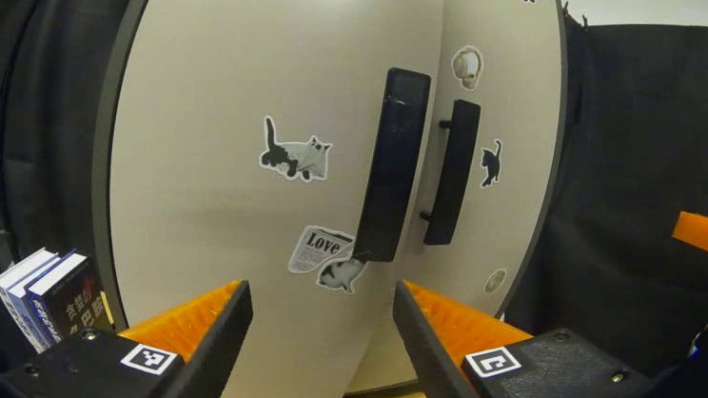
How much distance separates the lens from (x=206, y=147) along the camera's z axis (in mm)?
201

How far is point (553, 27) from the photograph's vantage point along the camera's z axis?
285 mm

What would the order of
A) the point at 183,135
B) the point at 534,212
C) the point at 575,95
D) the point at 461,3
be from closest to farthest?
the point at 183,135 < the point at 461,3 < the point at 534,212 < the point at 575,95

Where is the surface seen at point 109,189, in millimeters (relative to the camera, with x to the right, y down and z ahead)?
(-200, 1, 193)

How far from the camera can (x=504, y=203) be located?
1.073 ft

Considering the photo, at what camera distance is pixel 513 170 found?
317mm

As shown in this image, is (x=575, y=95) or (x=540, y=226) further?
(x=575, y=95)

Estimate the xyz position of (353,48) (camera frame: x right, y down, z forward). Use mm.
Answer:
(2, -125, 199)

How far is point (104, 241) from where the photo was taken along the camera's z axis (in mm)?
203

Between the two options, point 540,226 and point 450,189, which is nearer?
point 450,189

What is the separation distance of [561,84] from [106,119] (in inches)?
20.18

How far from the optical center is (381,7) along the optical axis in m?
0.192

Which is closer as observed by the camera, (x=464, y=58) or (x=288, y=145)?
(x=288, y=145)

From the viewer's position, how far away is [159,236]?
21.2 centimetres

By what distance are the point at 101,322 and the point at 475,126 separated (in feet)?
2.234

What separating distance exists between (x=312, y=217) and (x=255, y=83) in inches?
4.78

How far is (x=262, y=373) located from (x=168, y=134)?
0.289 metres

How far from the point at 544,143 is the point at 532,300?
105.5 centimetres

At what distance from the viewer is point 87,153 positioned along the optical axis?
16.88 inches

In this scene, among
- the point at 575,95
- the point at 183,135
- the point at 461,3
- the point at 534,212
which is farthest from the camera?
the point at 575,95

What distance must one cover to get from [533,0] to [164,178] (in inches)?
18.85

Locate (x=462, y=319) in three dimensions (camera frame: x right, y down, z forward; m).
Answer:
(0.046, 0.059, 0.114)

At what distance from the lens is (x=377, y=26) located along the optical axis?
0.643 ft
